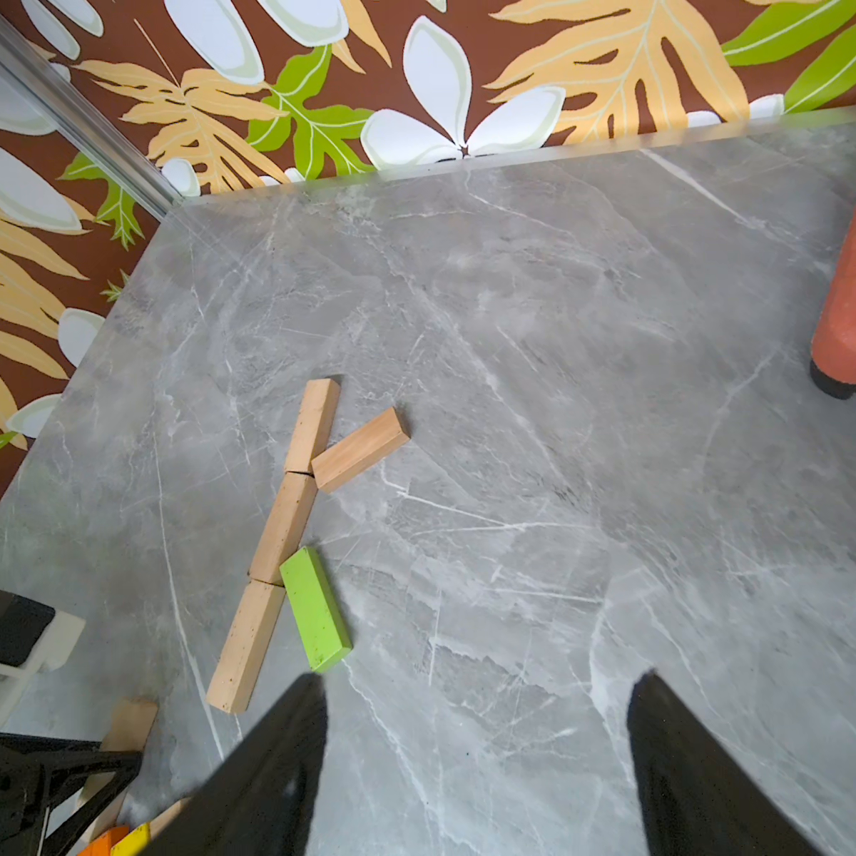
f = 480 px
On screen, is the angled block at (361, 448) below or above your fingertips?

above

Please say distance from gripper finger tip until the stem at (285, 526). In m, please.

0.290 metres

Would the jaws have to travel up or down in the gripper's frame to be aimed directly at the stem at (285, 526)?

down

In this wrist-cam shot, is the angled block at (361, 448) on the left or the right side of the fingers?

left

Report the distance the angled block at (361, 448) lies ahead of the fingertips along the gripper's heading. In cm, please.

24.8 centimetres

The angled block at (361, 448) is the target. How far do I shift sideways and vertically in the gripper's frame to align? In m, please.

left 0.085 metres, down 0.084 metres

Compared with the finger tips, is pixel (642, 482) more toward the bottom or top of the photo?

top

